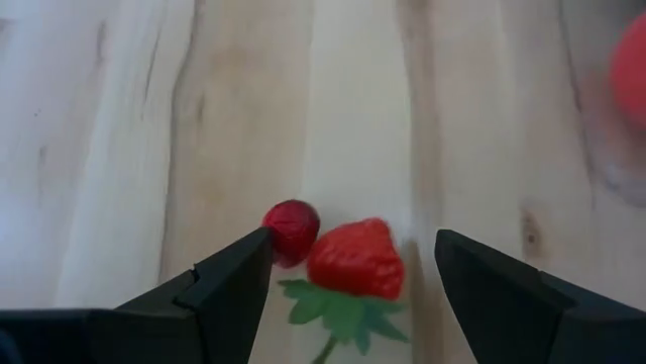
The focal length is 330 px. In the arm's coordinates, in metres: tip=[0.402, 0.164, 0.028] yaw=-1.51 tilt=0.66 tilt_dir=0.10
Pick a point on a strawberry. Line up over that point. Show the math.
Strawberry: pixel (355, 258)
Where the gripper would land: (356, 242)
Gap right in the image ≈ 0.000 m
Gap up in the image ≈ -0.006 m
Image right, in the arm's axes = (cos(yaw), sin(yaw)) = (cos(-1.51), sin(-1.51)) = (0.061, -0.998)
Image up, in the arm's axes = (-sin(yaw), cos(yaw)) = (0.998, 0.061)
Move = gap right × image right + gap up × image up = 0.000 × (0.061, -0.998) + (-0.006) × (0.998, 0.061) = (-0.006, 0.000) m
Target = tip + move = (0.402, 0.164) + (-0.006, 0.000) = (0.396, 0.164) m
Length of the move = √((-0.006)² + 0.000²) = 0.006 m
Lined up before the move (within 0.02 m)? 0.006 < 0.02, so yes
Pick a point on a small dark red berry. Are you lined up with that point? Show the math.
Small dark red berry: pixel (291, 231)
Where the gripper would land: (356, 242)
Gap right in the image ≈ -0.021 m
Gap up in the image ≈ 0.003 m
Image right, in the arm's axes = (cos(yaw), sin(yaw)) = (cos(-1.51), sin(-1.51)) = (0.061, -0.998)
Image up, in the arm's axes = (-sin(yaw), cos(yaw)) = (0.998, 0.061)
Move = gap right × image right + gap up × image up = -0.021 × (0.061, -0.998) + 0.003 × (0.998, 0.061) = (0.002, 0.021) m
Target = tip + move = (0.402, 0.164) + (0.002, 0.021) = (0.404, 0.185) m
Length of the move = √(0.002² + 0.021²) = 0.021 m
Lined up (within 0.02 m)? 0.021 ≥ 0.02, so no
